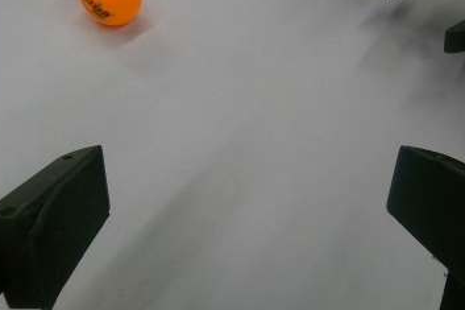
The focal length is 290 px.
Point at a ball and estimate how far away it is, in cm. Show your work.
Pixel: (109, 8)
Opposite edges: (86, 10), (138, 10)
Apparent size = 138 - 86 = 52 px
Physical size: about 3.3 cm
Distance from the camera = focal length * physical size / apparent size = 290 * 3.3 / 52 = 18.4 cm
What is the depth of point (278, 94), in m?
0.203
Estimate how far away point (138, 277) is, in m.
0.136
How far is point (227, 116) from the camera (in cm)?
18.5
